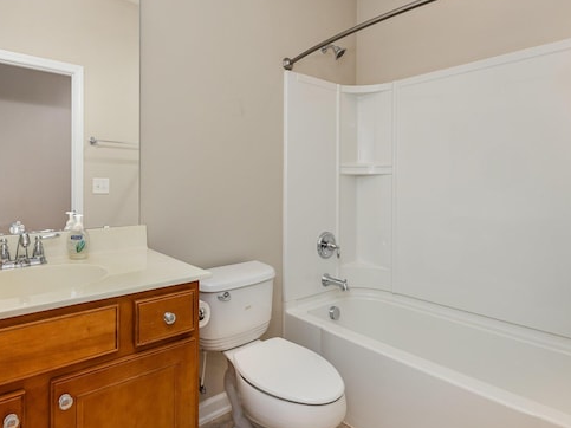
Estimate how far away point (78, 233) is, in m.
1.338
